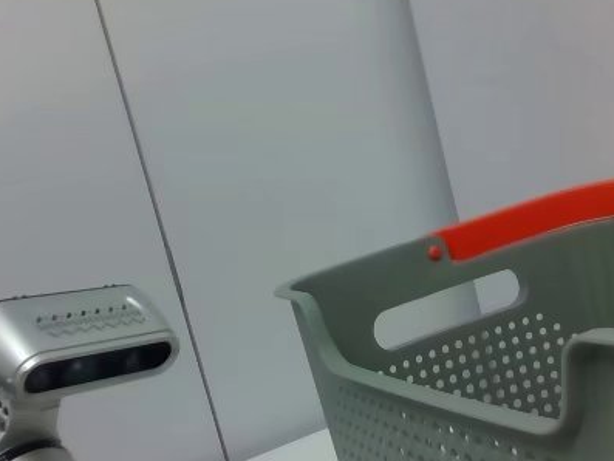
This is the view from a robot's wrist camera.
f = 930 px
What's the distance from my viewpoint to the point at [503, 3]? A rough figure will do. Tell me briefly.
Maybe 31 inches.
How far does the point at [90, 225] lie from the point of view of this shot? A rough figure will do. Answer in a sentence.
I'd estimate 32 inches.
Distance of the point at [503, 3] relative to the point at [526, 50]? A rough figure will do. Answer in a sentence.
I'd say 2 inches.
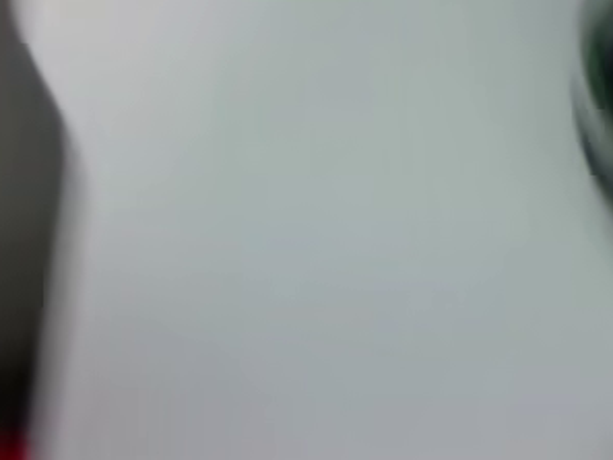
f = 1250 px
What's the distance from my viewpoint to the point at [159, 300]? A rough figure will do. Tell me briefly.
Maybe 13 inches.
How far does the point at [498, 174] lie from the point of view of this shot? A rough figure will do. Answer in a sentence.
I'd estimate 13 inches.
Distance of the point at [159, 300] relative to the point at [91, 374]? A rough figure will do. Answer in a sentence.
I'd say 1 inch.
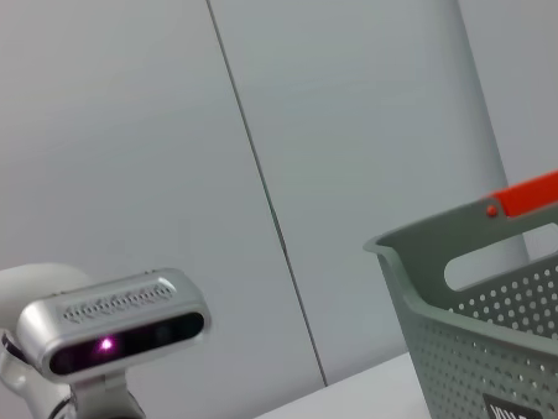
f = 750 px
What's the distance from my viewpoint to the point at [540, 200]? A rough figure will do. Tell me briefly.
Maybe 24 inches.
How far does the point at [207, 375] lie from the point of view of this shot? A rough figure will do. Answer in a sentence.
I'd estimate 33 inches.
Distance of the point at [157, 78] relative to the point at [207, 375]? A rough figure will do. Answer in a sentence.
I'd say 13 inches.
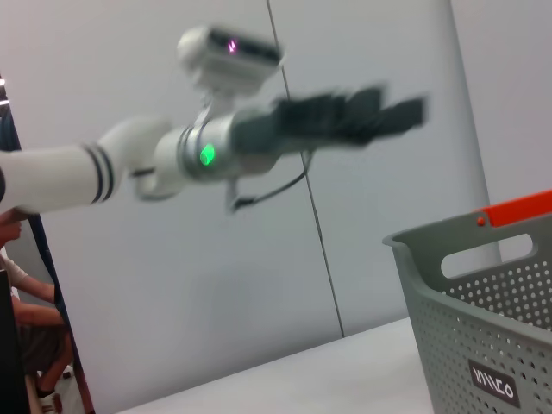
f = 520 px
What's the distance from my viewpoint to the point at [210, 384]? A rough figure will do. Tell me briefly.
Maybe 30 inches.
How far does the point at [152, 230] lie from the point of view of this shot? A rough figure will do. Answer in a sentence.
I'd estimate 31 inches.
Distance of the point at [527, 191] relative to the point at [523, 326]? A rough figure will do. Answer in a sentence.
I'd say 20 inches.
